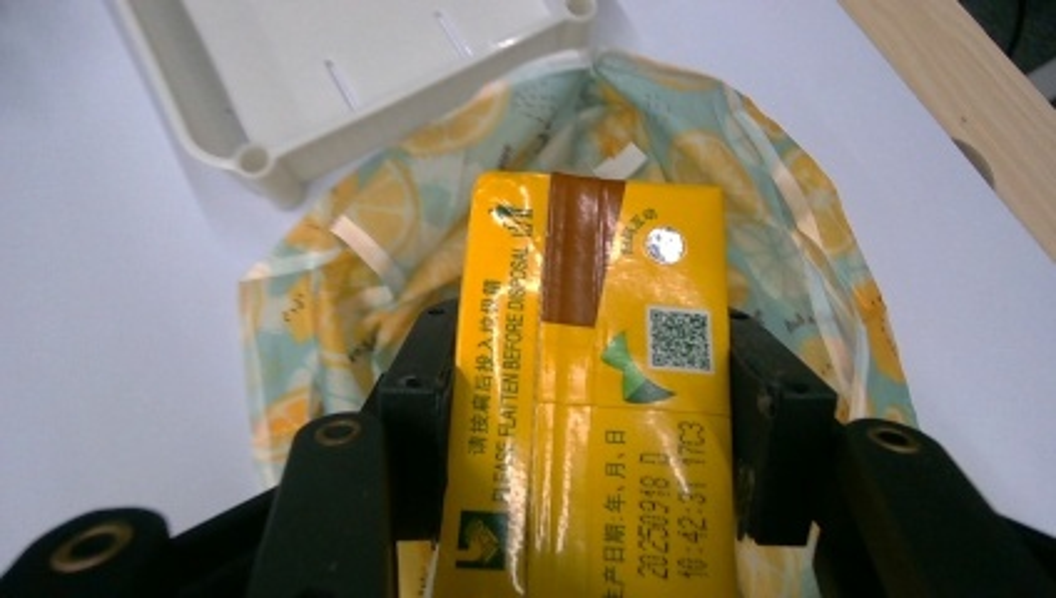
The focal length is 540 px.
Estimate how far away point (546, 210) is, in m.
0.082
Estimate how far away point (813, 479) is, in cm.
7.0
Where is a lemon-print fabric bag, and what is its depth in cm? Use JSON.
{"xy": [576, 113], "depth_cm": 22.3}
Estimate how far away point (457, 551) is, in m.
0.069
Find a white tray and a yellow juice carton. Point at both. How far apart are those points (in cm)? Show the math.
White tray: pixel (297, 80), depth ≈ 27.6 cm
Yellow juice carton: pixel (589, 502), depth ≈ 7.1 cm
Difference across the image ≈ 18.7 cm
Depth difference = 27.6 - 7.1 = 20.5 cm
Straight-line distance = √(difference across the image² + depth difference²) = √(18.7² + 20.5²) = 27.7 cm
